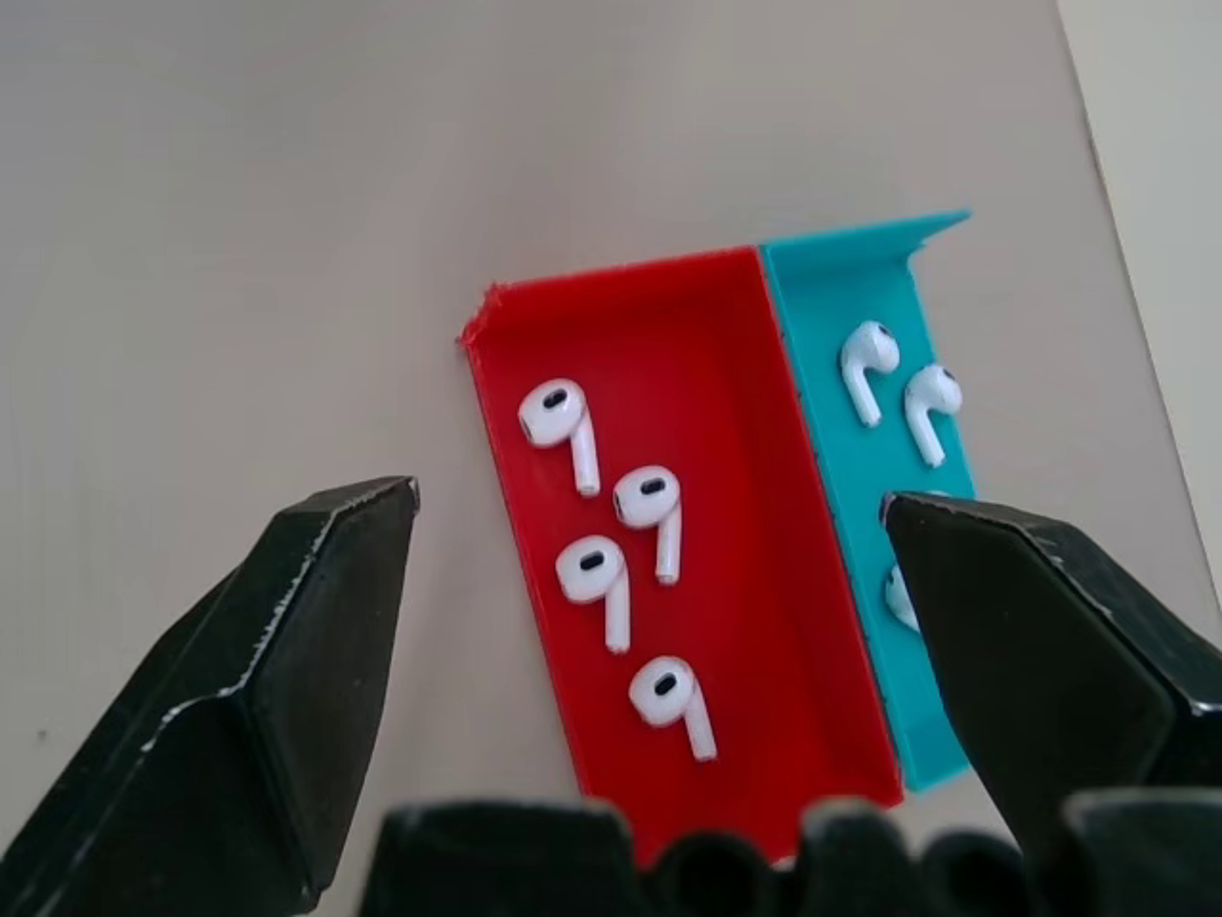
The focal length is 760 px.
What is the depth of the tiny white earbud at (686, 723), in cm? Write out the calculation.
True size: about 3.0 cm
Edge pixels: (647, 664), (710, 759)
Size in the image = sqrt((710 - 647)^2 + (759 - 664)^2) = 114 px
Depth = focal length * true size / size in the image = 760 * 3.0 / 114 = 20.0 cm
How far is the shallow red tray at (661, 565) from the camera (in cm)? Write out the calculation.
True size: about 8.1 cm
Edge pixels: (533, 599), (830, 521)
Size in the image = sqrt((830 - 533)^2 + (599 - 521)^2) = 307 px
Depth = focal length * true size / size in the image = 760 * 8.1 / 307 = 20.1 cm
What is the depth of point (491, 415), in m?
0.20
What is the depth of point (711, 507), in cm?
21.5
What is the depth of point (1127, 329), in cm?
29.0
